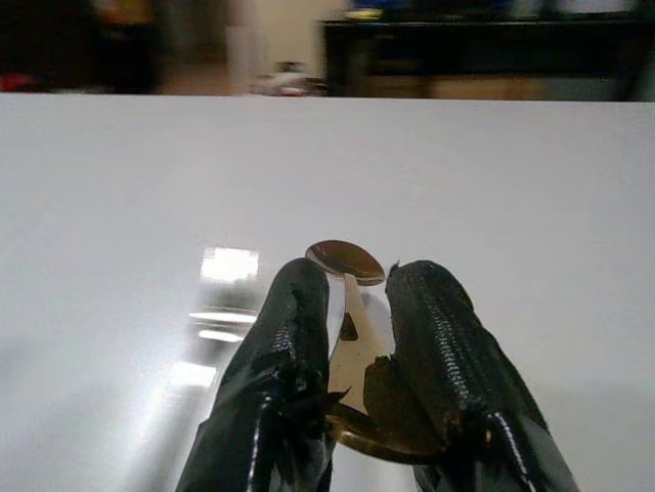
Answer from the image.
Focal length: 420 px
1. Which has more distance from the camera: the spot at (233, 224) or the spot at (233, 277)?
spot at (233, 224)
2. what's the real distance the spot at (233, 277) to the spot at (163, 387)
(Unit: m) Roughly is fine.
0.08
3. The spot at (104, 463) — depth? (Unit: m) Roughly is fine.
0.16
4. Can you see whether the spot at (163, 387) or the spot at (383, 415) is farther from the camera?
spot at (163, 387)
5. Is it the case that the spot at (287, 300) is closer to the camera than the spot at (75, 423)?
yep
